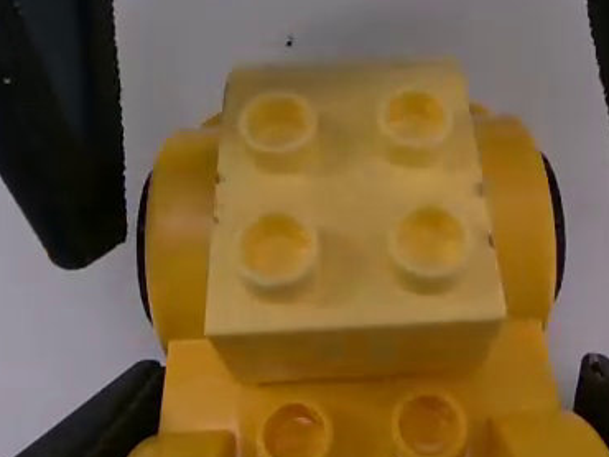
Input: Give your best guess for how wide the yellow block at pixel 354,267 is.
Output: Approximately 3.2 cm.
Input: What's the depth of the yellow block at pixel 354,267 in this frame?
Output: Approximately 7.2 cm.
